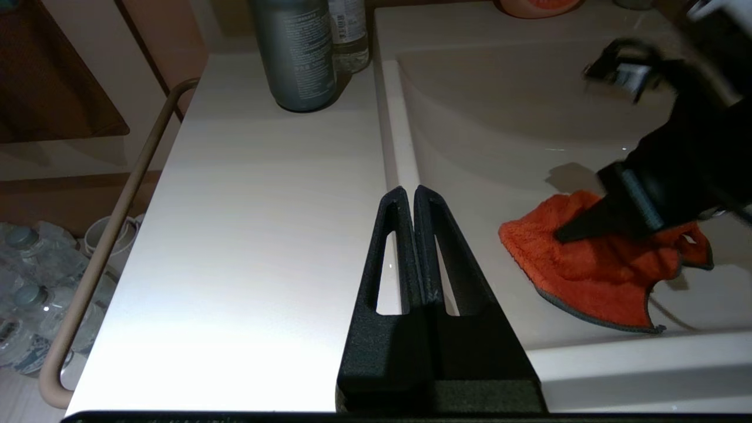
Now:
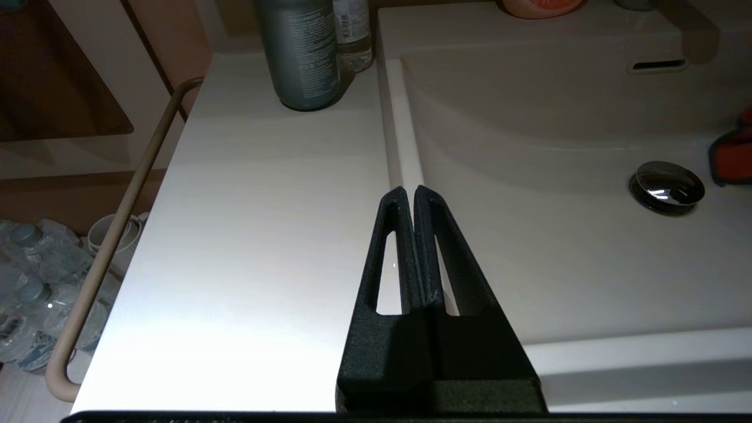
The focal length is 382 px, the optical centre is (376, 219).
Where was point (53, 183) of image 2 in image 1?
[49, 185]
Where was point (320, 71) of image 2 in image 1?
[316, 72]
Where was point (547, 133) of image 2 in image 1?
[545, 133]
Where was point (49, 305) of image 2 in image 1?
[45, 308]
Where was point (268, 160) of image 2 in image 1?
[264, 162]
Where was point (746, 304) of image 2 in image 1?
[745, 305]
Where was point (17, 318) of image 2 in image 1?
[14, 321]
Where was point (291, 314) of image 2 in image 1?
[287, 318]
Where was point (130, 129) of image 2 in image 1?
[126, 130]
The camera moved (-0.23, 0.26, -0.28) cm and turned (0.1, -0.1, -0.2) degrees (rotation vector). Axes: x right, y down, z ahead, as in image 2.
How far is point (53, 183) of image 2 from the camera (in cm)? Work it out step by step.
In image 1: (49, 185)
Lens distortion: small
With the camera's turn undone = (49, 185) rotated by (-0.1, 0.1, 0.2) degrees = (50, 185)
Disparity in x = 50 - 53 = -3 px, too small to triangulate
Depth: about 73.2 cm
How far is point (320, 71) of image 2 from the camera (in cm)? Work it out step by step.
In image 1: (316, 72)
Lens distortion: small
With the camera's turn undone = (316, 72) rotated by (-0.1, 0.1, 0.2) degrees = (317, 73)
Disparity in x = 317 - 320 = -3 px, too small to triangulate
Depth: about 40.0 cm
